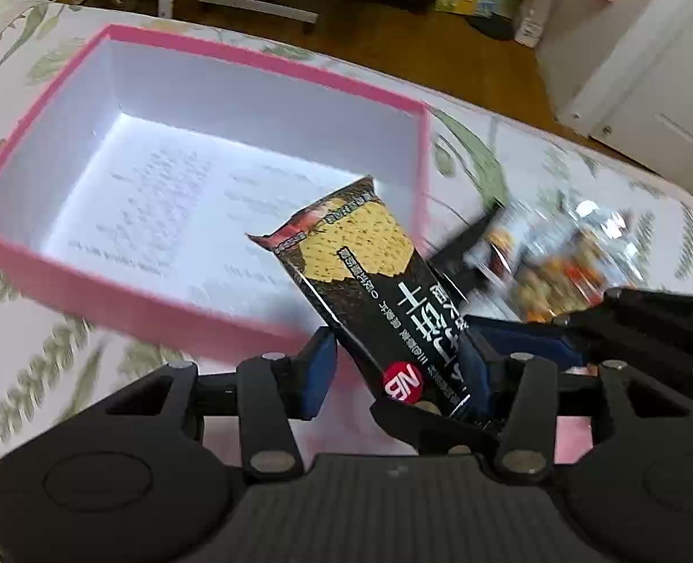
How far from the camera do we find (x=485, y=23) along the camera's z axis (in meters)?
1.431

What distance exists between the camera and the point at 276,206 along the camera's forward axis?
0.366 metres

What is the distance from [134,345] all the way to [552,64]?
5.388 feet

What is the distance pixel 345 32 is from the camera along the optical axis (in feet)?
3.938

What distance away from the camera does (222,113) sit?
0.348 m

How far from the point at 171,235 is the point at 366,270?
0.736ft

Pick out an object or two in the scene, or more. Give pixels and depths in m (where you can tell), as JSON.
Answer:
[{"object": "floral bedspread", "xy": [0, 371]}, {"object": "black cracker packet", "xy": [366, 285], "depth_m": 0.167}, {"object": "open pink box", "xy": [11, 238]}]

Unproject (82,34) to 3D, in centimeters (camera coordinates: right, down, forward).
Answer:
(-35.3, -30.1, 40.5)

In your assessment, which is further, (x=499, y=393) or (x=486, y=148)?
(x=486, y=148)

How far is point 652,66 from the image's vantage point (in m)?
0.963

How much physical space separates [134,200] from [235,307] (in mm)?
131

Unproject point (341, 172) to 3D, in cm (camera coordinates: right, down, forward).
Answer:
(-0.6, -10.1, 39.1)

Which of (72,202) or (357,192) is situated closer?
(357,192)

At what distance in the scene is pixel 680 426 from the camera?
0.058 meters

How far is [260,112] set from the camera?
0.343 m

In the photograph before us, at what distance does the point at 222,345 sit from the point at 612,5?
147.3 centimetres

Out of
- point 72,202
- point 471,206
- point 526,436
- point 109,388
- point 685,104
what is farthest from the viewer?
point 685,104

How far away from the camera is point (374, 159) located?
37.0cm
